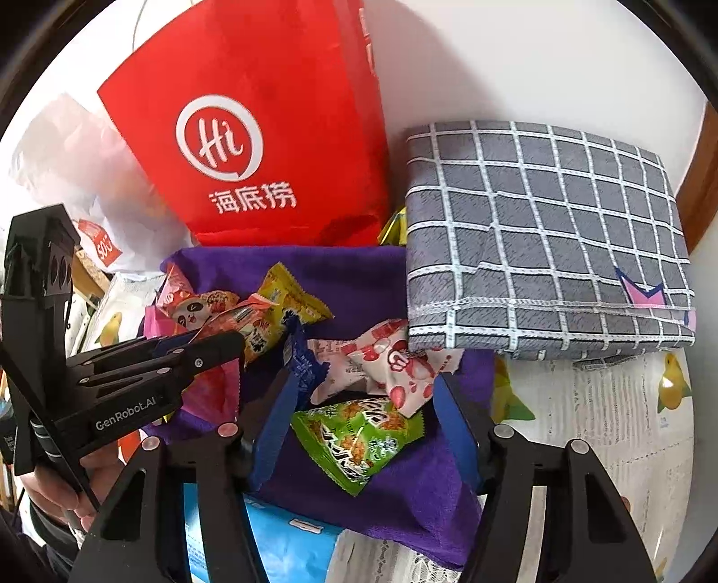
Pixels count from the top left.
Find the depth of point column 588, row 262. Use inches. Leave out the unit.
6.8
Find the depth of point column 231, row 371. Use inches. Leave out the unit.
8.1
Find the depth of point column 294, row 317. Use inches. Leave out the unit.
8.2
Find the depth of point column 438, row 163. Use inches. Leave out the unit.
8.9
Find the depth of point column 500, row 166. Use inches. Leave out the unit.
8.4
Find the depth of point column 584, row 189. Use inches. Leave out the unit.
7.5
